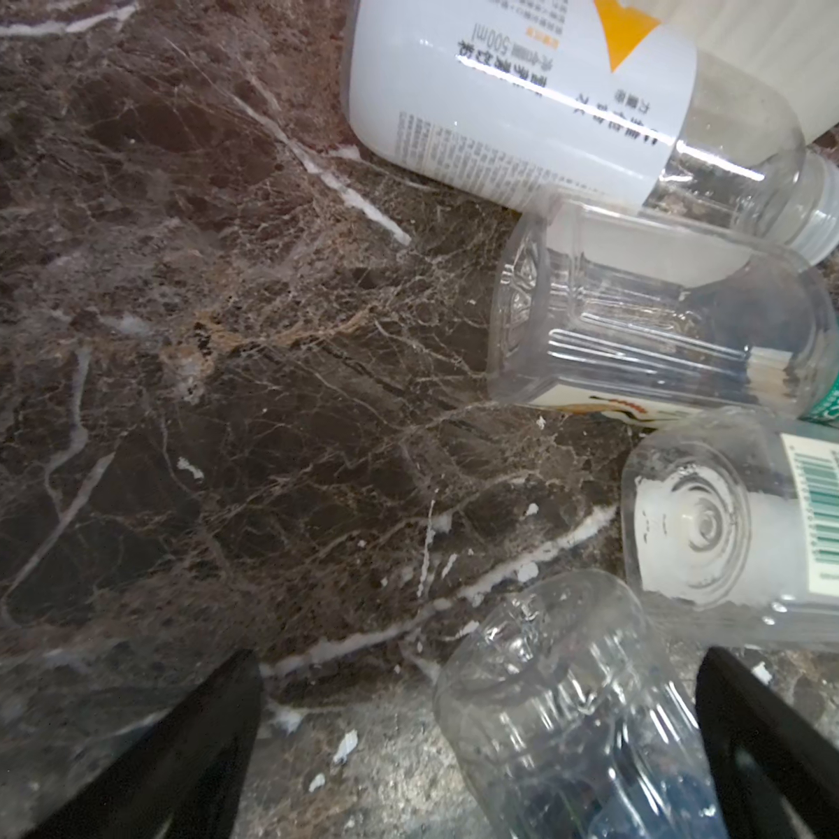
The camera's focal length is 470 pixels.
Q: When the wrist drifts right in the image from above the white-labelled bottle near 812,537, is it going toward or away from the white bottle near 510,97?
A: away from
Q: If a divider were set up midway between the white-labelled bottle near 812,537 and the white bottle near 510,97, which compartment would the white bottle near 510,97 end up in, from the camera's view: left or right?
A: left
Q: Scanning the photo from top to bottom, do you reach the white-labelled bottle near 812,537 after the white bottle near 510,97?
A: yes
